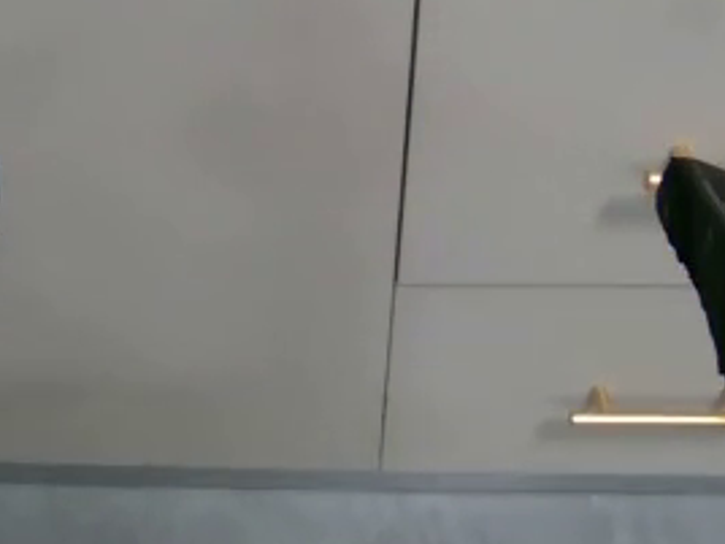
(1) Tell me if the point at column 166, row 529 is nearer to the camera than 100 centimeters.
Solution: Yes
(2) So is the point at column 507, row 364 further from the camera than 100 centimeters, would you say?
Solution: No
(3) Please identify which of the point at column 106, row 93 and the point at column 169, row 496 is nearest the camera.
Solution: The point at column 106, row 93 is nearer.
(4) Looking at this photo, what's the depth of the point at column 626, row 55?
Solution: Around 44.0 centimeters.
(5) how far away is the point at column 206, row 323 from the point at column 355, row 445
Solution: The distance is about 16.3 centimeters.
